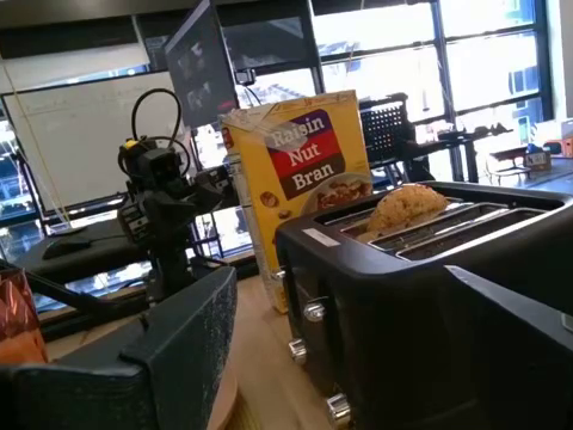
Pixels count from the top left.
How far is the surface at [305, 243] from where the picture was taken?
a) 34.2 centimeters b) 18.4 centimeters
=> a) 34.2 centimeters
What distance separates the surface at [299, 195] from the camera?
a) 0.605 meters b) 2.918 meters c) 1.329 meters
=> a) 0.605 meters
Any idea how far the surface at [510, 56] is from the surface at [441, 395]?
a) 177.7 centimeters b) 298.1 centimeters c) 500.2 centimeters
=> c) 500.2 centimeters
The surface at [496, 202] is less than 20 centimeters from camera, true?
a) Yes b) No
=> b) No
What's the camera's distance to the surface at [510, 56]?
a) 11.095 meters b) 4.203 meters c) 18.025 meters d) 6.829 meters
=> b) 4.203 meters
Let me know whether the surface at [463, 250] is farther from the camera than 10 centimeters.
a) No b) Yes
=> b) Yes
